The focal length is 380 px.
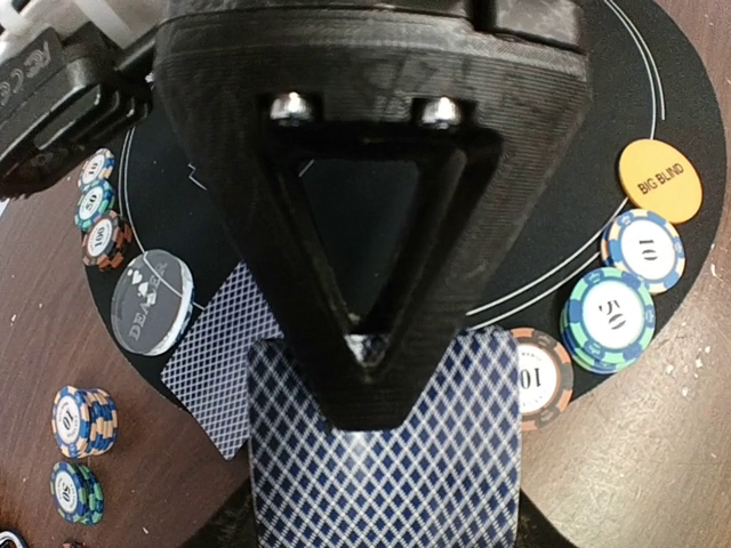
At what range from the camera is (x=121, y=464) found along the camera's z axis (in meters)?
0.175

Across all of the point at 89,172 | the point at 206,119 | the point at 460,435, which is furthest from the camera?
the point at 89,172

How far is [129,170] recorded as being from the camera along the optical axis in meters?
0.240

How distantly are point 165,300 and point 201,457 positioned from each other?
0.279 feet

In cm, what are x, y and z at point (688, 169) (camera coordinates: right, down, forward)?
(16.2, -6.0, 14.8)

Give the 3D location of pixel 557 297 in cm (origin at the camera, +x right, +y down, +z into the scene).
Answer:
(7.7, 0.5, 15.1)

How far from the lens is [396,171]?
0.610ft

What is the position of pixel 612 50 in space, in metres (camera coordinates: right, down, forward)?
(0.152, -0.150, 0.183)

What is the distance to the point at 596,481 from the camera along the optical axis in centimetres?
12.7

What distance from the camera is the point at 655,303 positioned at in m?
0.138

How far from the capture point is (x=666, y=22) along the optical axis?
0.598ft

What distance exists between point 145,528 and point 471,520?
19.9 cm

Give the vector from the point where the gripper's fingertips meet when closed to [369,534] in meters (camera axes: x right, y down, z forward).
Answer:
(-0.002, 0.000, -0.024)

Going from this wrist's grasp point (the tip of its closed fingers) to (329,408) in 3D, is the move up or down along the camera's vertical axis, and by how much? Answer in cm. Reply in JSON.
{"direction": "up", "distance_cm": 2.9}

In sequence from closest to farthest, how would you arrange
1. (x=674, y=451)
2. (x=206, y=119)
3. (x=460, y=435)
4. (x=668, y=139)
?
(x=206, y=119), (x=460, y=435), (x=674, y=451), (x=668, y=139)

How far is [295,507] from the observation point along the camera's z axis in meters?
0.069

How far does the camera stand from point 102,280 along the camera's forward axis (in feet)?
0.700

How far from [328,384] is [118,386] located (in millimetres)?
191

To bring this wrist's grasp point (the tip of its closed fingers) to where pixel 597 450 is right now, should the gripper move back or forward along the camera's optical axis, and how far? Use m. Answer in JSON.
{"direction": "forward", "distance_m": 0.038}

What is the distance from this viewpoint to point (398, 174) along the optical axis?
18.5 cm

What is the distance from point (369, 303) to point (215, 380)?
85 mm

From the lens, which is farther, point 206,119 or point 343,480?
point 343,480

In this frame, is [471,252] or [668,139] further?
[668,139]

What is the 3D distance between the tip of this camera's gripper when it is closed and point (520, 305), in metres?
0.096

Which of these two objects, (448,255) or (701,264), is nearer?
(448,255)

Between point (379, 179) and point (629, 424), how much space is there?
0.162 m

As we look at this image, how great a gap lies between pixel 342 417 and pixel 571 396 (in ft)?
0.354
